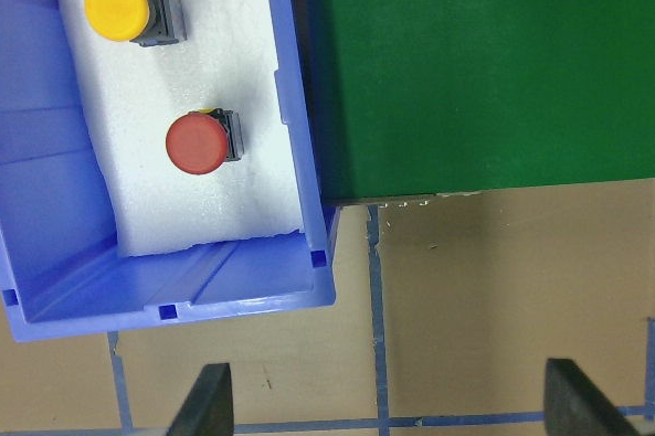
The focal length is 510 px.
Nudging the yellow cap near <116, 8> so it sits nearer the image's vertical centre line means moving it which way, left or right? right
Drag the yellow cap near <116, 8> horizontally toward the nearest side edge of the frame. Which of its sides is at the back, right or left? right
